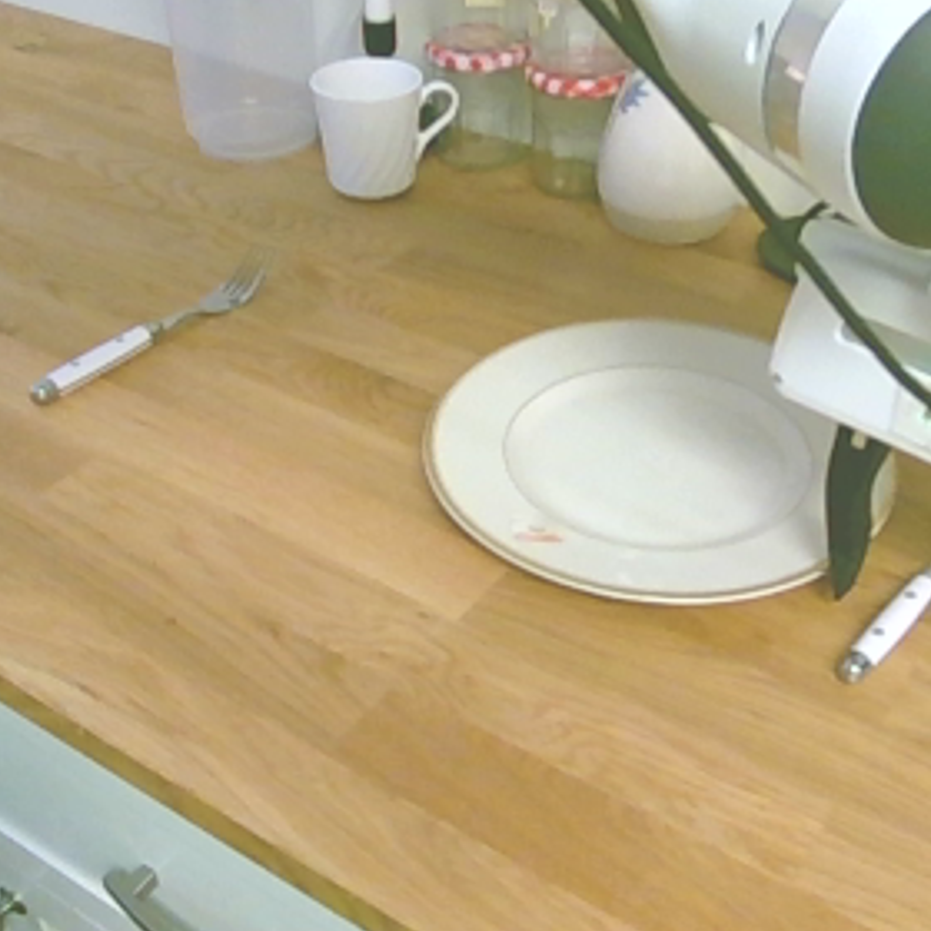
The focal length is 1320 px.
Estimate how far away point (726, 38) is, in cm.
42.2
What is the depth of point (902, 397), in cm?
54.1
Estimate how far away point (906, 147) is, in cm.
37.0
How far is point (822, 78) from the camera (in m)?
0.383
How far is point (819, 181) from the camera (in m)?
0.405
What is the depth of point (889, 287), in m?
0.523
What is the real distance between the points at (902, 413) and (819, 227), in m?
0.085
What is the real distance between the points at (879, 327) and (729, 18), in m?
0.166
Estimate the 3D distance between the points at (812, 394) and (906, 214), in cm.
18.9
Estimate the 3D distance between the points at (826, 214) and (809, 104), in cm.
16.0
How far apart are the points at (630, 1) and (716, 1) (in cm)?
4.3
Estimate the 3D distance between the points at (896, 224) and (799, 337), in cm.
17.1
